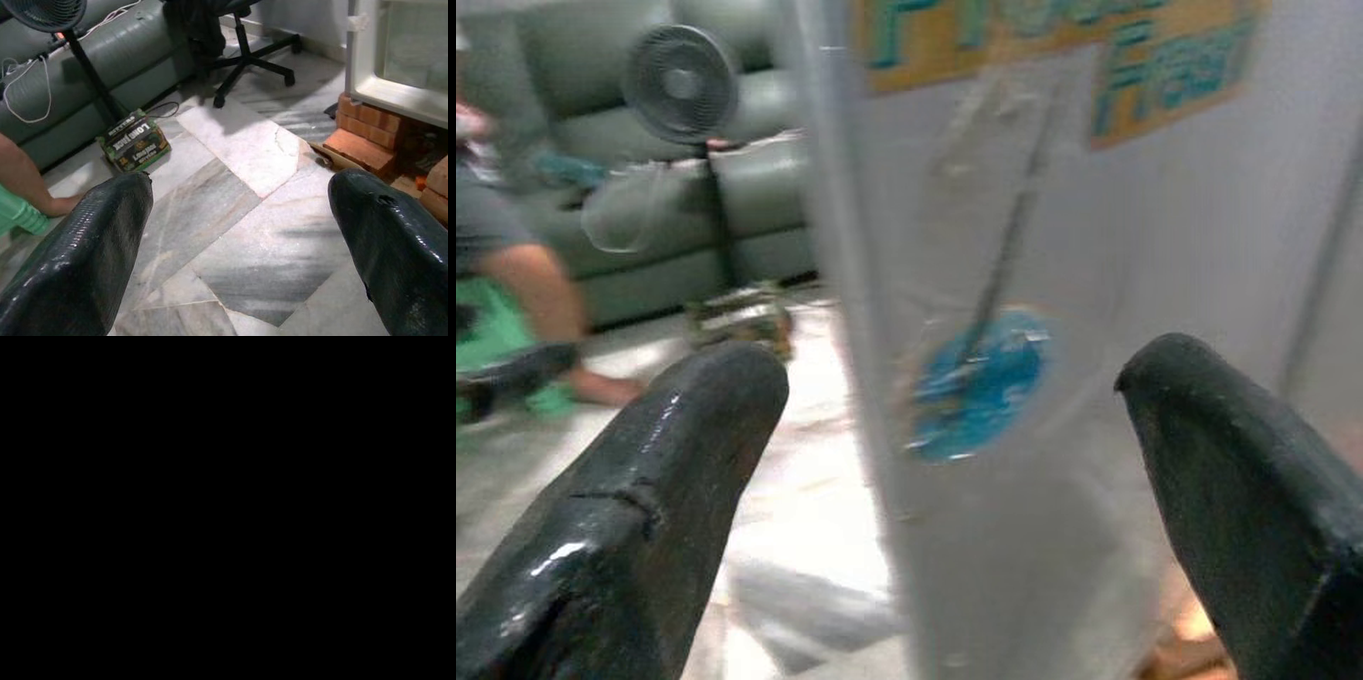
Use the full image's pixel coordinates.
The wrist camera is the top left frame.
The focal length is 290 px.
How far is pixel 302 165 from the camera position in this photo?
0.986m

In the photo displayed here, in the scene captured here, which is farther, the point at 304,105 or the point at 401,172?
the point at 304,105

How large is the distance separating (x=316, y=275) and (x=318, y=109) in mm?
676

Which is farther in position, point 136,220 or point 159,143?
point 159,143

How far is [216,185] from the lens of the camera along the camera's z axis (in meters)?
1.039

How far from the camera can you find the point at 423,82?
28.81 inches

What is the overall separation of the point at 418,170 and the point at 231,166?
1.964 feet

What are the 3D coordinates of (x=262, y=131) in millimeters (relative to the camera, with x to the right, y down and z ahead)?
(152, -148, 1166)

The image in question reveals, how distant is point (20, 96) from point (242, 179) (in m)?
0.952

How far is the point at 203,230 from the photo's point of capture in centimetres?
92.7

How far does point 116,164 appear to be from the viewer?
1175mm

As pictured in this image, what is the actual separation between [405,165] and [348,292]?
1.381 feet

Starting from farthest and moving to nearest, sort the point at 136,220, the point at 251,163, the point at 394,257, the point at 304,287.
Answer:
the point at 251,163 → the point at 304,287 → the point at 136,220 → the point at 394,257

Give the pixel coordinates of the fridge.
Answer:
(400, 55)

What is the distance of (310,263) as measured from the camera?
76.3cm

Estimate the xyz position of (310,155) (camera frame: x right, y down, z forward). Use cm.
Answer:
(30.2, -4.2, 100.6)

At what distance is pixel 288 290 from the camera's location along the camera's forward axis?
2.410 feet

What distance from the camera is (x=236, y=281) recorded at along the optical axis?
0.788m
